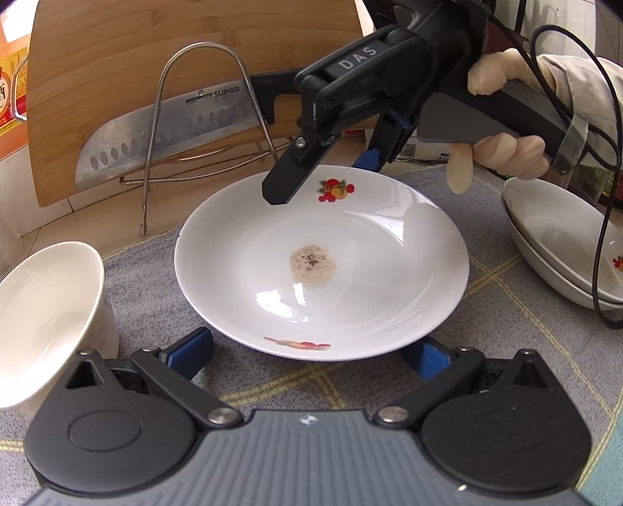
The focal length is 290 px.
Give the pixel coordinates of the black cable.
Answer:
[600, 241]

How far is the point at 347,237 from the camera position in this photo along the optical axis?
0.210m

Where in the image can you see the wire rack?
(156,129)

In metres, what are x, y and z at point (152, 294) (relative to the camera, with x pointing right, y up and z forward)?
(-0.104, -0.022, 0.173)

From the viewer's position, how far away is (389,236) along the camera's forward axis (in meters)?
0.209

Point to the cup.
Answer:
(46, 319)

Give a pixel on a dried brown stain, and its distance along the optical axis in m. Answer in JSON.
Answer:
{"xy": [312, 264], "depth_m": 0.190}

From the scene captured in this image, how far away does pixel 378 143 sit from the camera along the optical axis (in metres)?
0.216

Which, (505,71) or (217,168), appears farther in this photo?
(217,168)

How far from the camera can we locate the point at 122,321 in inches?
6.09

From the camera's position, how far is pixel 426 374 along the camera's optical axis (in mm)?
113

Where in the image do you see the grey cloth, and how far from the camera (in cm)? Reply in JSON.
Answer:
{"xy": [505, 342], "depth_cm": 14.4}

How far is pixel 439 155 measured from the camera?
12.88 inches

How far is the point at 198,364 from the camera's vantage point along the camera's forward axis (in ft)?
0.402

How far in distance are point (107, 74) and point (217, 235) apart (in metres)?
0.182

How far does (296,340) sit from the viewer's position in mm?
139

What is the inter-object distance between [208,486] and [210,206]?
0.614 ft

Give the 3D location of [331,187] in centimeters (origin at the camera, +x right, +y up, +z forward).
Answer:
(1.9, 6.3, 23.9)

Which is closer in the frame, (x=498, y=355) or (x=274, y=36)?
(x=498, y=355)

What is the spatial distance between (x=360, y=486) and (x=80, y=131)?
0.283 meters

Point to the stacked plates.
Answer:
(561, 241)

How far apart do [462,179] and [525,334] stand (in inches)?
4.34

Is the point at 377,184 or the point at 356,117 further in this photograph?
the point at 377,184
